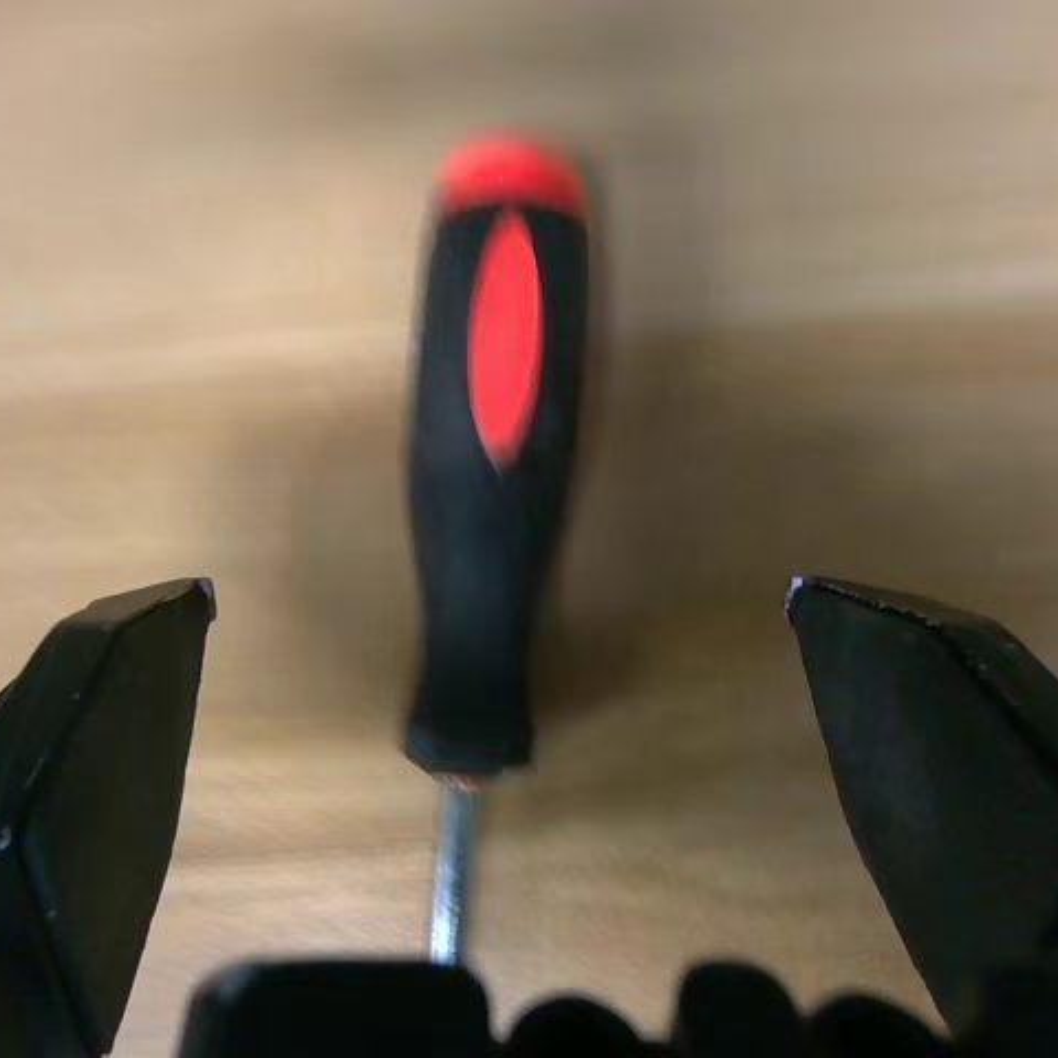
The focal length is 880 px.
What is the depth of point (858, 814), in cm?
8.7
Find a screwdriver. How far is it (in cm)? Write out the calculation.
Location: (503, 329)
Opposite edges: (415, 543), (551, 557)
Size in the image = √((551 - 415)² + (557 - 543)²) = 137 px
Real size ≈ 1.9 cm
Distance from the camera = focal length × real size / size in the image = 880 × 1.9 / 137 = 12.2 cm
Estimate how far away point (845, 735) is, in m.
0.09
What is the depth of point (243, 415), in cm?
14.1
